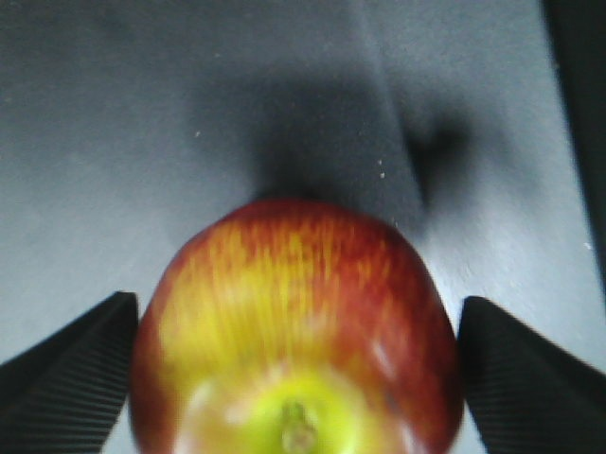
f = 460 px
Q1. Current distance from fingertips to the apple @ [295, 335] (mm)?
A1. 35

